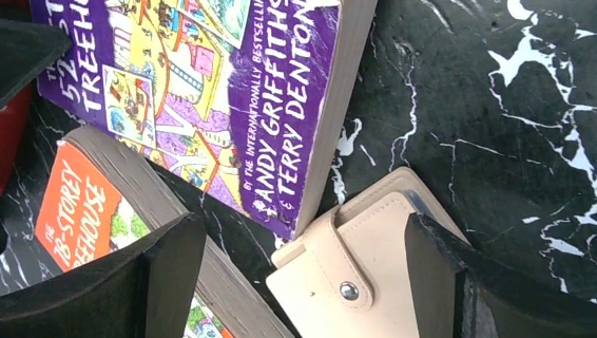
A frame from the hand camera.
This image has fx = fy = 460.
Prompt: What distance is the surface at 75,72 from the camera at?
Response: 270 mm

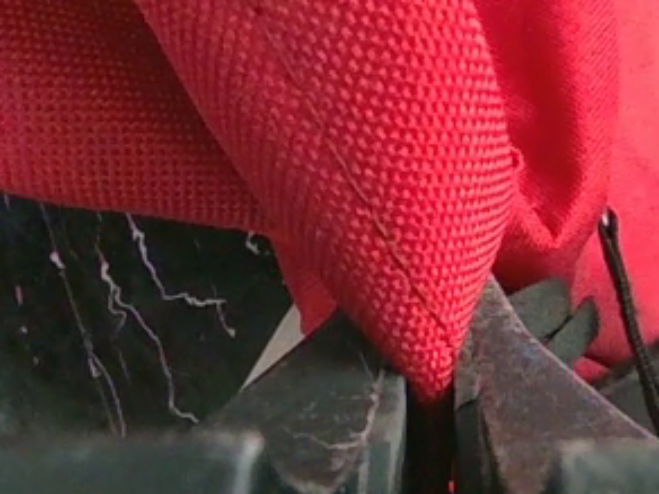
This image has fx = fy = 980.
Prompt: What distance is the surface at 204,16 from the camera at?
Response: 88 mm

